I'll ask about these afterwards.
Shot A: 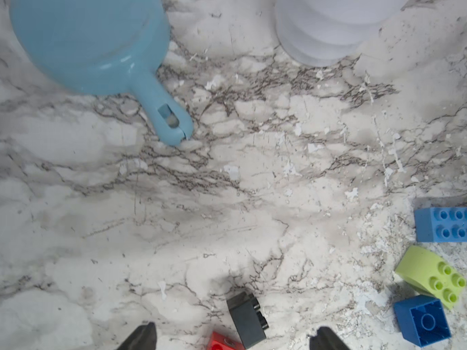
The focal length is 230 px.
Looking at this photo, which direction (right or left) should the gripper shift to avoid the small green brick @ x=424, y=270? Left
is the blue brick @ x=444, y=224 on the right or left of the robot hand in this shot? Right
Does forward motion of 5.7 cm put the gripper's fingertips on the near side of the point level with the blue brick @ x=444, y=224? Yes
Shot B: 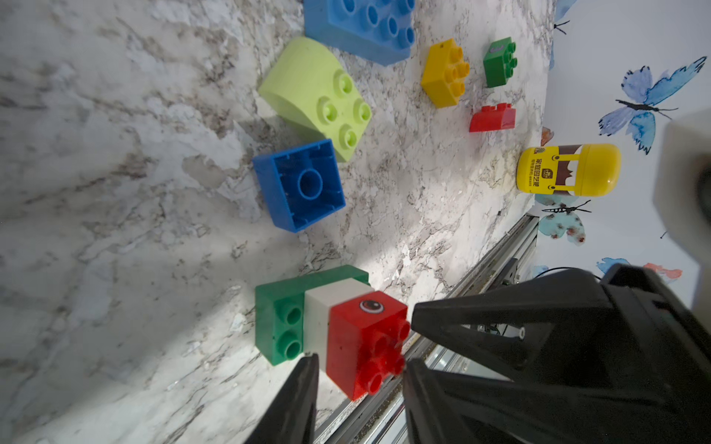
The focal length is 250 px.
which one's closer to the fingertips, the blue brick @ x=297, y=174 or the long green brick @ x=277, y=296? The long green brick
